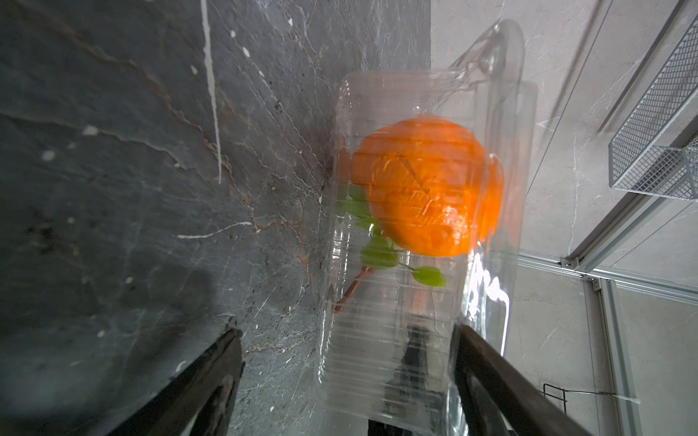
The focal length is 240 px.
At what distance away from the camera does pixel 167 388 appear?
6.5 cm

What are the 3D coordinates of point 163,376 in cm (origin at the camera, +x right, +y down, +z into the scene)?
(-6.7, 5.7, 8.8)

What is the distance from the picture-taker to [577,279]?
0.692m

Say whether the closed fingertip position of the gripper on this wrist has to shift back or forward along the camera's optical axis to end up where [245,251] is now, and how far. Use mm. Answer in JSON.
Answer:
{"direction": "forward", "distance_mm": 19}

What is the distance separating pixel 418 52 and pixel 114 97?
1.201 ft

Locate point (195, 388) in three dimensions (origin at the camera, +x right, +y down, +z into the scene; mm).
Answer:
(-42, 46, 67)

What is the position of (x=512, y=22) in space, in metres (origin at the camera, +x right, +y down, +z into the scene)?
(0.238, -0.253, 0.353)

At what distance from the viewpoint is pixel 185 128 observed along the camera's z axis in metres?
0.083

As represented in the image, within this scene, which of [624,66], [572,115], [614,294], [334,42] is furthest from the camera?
[614,294]

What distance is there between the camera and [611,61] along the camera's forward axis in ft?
1.157

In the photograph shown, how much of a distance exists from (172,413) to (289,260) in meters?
0.088

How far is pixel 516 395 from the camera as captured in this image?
0.063m

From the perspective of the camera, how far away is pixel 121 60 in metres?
0.066

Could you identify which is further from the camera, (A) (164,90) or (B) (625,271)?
(B) (625,271)

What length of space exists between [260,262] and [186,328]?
0.039m

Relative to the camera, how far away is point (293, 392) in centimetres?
17.2

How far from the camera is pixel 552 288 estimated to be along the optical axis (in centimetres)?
69.8

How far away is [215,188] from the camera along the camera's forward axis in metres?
0.096

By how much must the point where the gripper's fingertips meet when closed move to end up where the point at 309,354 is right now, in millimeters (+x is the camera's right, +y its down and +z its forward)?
(-29, 53, 90)

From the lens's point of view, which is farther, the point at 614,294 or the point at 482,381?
the point at 614,294

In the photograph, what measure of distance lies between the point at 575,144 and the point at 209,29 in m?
0.607

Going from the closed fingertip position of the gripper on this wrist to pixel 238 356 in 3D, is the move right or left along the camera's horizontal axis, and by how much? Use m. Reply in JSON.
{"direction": "left", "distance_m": 0.042}

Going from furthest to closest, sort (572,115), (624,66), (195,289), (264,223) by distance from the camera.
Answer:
(572,115) > (624,66) > (264,223) > (195,289)

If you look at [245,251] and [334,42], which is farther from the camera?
[334,42]

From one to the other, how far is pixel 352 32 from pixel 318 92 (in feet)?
0.197

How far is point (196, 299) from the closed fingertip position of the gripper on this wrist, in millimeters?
62

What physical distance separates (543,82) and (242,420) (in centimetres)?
55.5
